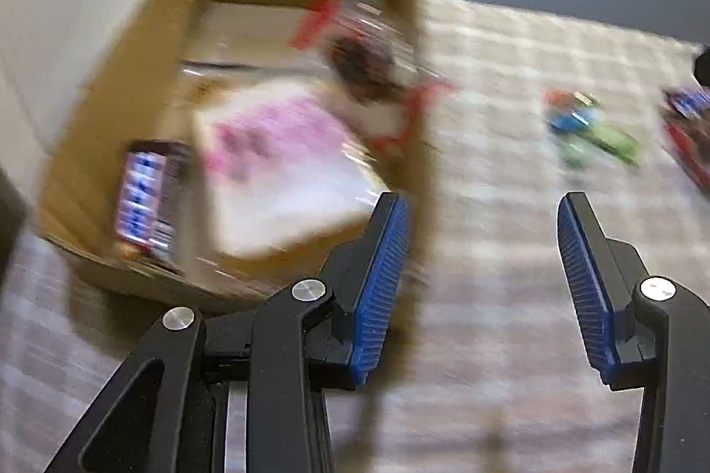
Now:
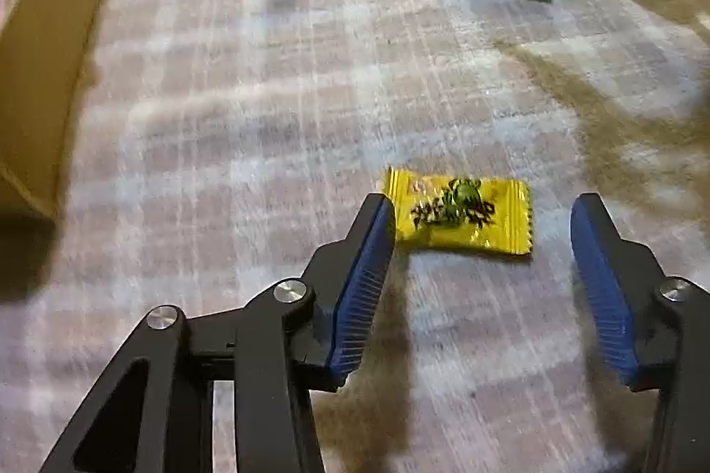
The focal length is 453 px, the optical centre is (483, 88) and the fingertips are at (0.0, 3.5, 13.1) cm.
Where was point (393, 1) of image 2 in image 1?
[647, 196]
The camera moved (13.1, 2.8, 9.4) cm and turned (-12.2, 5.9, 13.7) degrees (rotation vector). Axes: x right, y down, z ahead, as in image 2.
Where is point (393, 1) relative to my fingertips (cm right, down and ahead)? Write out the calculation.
Match in image 1: (647, 196)
Lens distortion: too large to triangulate
Estimated depth ≈ 20.9 cm
Right of the camera ≈ -4.3 cm
Down from the camera ≈ -4.1 cm
Offset = (right, down, depth) − fingertips = (-4.3, -4.1, 20.9) − (0.0, 3.5, 13.1) = (-4.3, -7.6, 7.8) cm
Is that point where the fingertips would close? no
